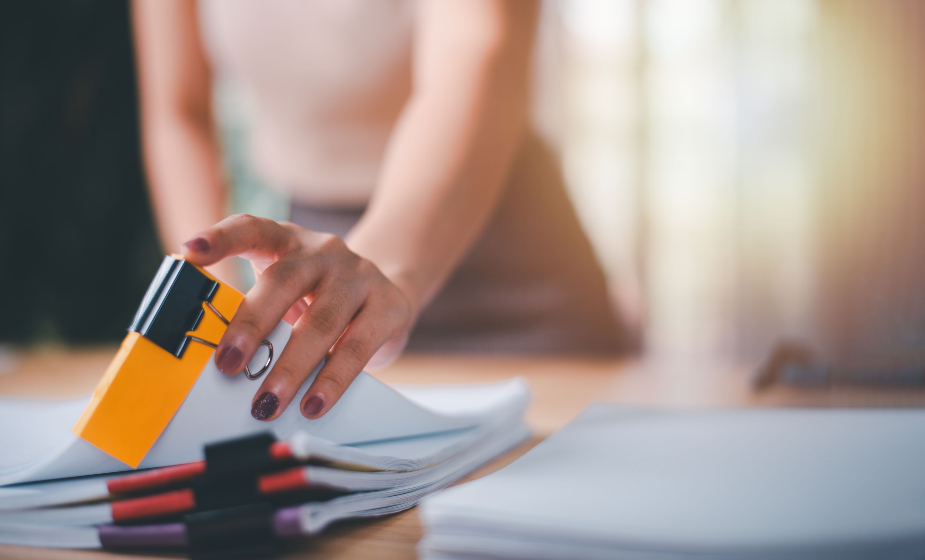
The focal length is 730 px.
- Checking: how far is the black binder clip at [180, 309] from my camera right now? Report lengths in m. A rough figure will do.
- Around 0.38 m
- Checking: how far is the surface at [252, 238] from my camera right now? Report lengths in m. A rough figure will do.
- Around 0.45 m
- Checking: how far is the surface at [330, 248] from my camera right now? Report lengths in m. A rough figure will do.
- Around 0.50 m
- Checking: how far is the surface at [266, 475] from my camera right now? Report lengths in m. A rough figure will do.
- Around 0.32 m
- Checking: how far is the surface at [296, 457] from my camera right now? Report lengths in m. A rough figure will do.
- Around 0.32 m
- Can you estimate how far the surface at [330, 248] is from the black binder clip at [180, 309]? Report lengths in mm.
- Around 133 mm
